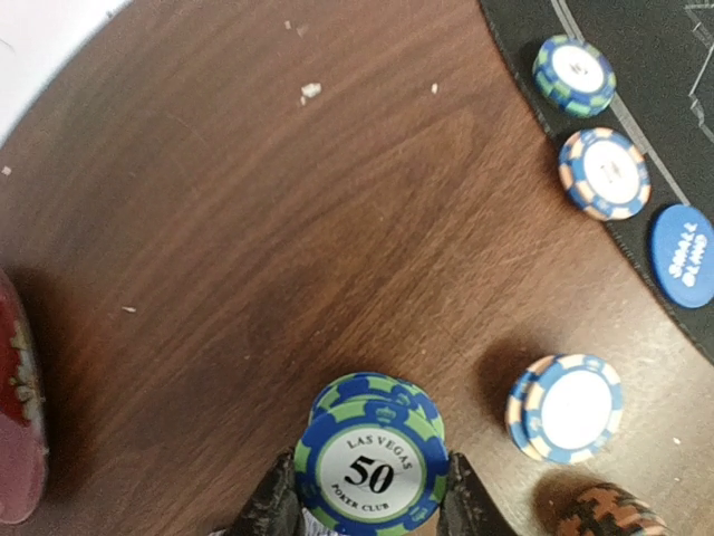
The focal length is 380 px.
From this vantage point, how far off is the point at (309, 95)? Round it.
15cm
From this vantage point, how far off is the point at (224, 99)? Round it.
16cm
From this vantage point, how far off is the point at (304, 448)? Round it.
9cm
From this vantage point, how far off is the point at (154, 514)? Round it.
13cm
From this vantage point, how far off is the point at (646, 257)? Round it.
13cm
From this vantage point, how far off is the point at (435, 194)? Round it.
14cm
